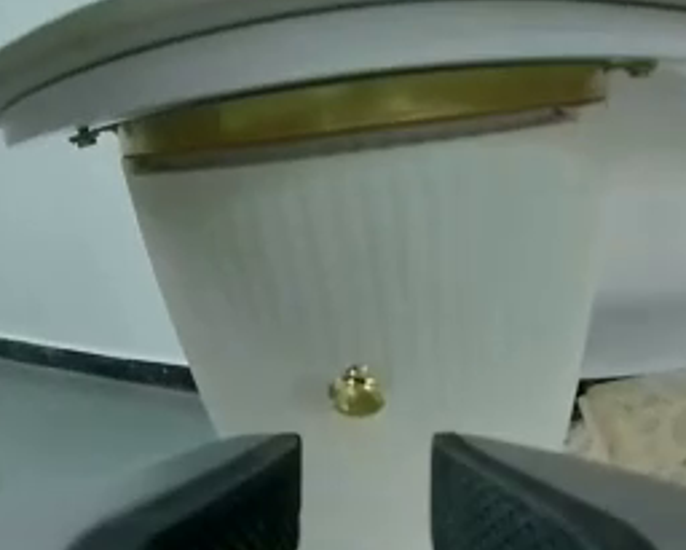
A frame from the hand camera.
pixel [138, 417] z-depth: 106 centimeters
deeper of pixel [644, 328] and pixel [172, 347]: Pixel [172, 347]
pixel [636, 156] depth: 61 centimeters
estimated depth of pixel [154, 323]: 103 centimeters
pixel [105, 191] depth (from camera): 88 centimeters
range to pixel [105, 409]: 108 centimeters
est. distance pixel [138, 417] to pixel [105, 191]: 62 centimeters
